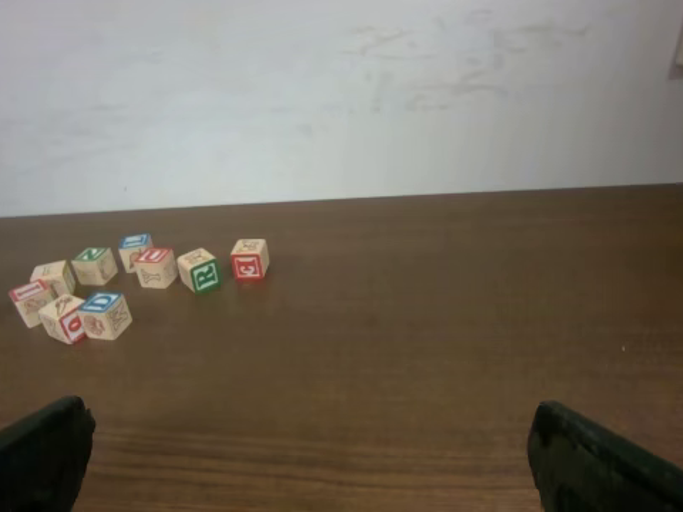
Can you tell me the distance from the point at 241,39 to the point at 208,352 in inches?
15.12

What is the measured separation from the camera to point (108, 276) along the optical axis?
0.477 m

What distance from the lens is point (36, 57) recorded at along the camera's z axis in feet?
1.833

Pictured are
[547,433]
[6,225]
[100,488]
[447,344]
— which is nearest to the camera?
[547,433]

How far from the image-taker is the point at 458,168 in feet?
2.036

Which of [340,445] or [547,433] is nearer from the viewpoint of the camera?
[547,433]

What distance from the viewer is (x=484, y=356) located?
1.154ft

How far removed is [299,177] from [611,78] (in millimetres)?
393

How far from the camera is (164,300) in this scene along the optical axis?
0.436m

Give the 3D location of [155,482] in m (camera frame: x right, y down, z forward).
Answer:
(-0.112, 0.136, 0.269)

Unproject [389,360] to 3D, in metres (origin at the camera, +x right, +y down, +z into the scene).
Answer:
(0.035, 0.079, 0.351)

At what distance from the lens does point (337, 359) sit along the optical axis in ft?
1.165

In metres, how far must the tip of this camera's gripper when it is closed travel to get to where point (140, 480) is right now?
0.234

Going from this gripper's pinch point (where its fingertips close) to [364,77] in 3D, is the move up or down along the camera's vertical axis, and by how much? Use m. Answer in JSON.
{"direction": "up", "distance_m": 0.253}

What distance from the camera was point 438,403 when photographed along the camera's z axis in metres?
0.314

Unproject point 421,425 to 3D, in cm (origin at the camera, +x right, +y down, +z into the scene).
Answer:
(5.0, 10.8, 29.8)

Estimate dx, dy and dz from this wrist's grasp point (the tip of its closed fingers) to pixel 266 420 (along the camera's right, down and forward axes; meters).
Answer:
(-0.043, 0.076, 0.212)

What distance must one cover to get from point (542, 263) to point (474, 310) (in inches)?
4.27

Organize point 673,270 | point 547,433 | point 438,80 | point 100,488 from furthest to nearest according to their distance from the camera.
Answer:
point 438,80 > point 673,270 > point 100,488 > point 547,433

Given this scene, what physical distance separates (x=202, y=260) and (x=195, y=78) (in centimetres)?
26.7

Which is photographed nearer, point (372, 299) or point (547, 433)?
point (547, 433)

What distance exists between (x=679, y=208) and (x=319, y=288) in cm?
42.3

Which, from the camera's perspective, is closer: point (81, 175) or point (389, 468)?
point (389, 468)

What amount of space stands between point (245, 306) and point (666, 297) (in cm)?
36.0

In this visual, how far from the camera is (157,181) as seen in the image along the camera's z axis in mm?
640

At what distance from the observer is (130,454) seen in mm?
287

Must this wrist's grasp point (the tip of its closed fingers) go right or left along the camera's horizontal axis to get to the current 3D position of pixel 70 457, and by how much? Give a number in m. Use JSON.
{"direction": "left", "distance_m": 0.044}
